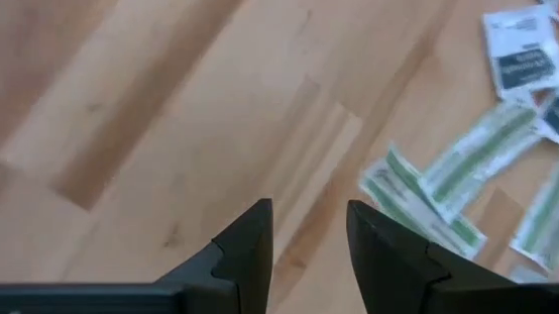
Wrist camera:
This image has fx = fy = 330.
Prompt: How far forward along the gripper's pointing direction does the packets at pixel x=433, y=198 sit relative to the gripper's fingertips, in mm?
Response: It's 68 mm.

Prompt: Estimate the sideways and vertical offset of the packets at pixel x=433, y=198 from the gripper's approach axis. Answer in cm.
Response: Shift 7 cm to the right and 3 cm down.

